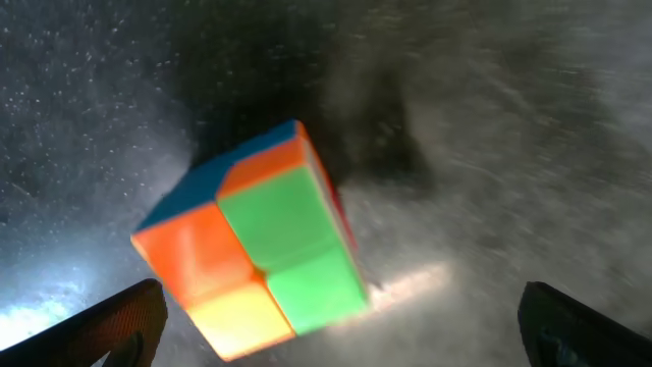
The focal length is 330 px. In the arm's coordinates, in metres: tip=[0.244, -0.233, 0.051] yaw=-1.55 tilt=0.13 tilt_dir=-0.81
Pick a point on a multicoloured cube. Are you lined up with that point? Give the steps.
Multicoloured cube: at (242, 241)
Spot straight below the gripper: (325, 289)
Error right in the image ≈ -0.023 m
Error up in the image ≈ 0.016 m
Image right, in the arm's axes = (cos(yaw), sin(yaw)) = (cos(-1.55), sin(-1.55)) = (0.021, -1.000)
Image up, in the arm's axes = (-sin(yaw), cos(yaw)) = (1.000, 0.021)
Move = error right * image right + error up * image up = -0.023 * (0.021, -1.000) + 0.016 * (1.000, 0.021) = (0.016, 0.023) m
New position = tip + move = (0.244, -0.233) + (0.016, 0.023) = (0.260, -0.210) m
Distance to move = sqrt(0.016^2 + 0.023^2) = 0.028 m
Lined up (within 0.02 m)? 0.028 >= 0.02, so no
